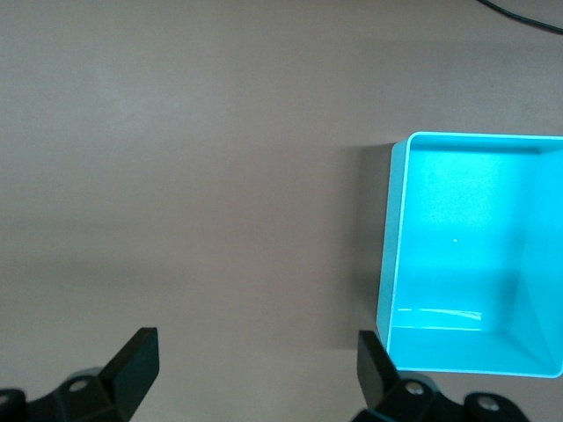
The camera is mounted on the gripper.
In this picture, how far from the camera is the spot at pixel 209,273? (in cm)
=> 55.3
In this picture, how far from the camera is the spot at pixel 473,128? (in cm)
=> 50.1
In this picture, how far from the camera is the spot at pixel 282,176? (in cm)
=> 52.1
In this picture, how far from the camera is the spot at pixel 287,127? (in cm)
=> 50.9
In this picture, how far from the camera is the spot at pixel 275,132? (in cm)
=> 51.0
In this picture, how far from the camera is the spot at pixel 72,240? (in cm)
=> 55.1
